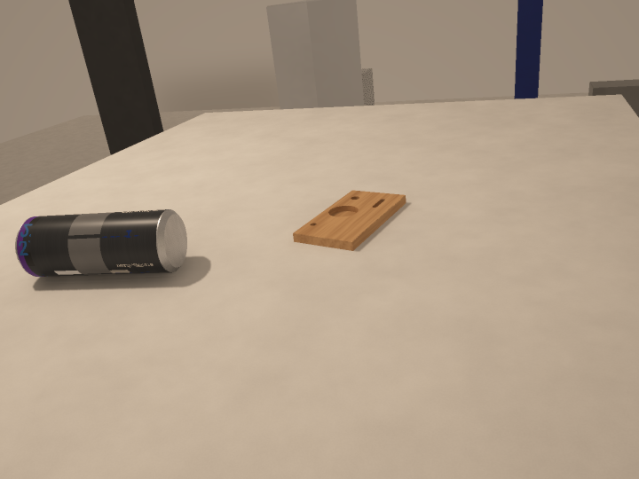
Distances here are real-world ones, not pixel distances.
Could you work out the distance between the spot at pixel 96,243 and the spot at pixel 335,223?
roughly 8.0 in
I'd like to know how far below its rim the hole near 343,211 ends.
roughly 0.2 in
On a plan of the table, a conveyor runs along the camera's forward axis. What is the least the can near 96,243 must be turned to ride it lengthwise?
roughly 79 deg
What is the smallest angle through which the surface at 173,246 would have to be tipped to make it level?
roughly 90 deg
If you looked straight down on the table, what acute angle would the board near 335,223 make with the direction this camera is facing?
roughly 34 deg
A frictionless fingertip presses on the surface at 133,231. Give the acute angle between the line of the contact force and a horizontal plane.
roughly 45 deg
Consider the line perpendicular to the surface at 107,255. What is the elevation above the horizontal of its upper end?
roughly 3 deg
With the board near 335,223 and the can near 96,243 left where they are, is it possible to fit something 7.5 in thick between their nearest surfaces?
nope
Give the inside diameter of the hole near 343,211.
roughly 1.1 in
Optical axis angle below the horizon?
roughly 24 deg
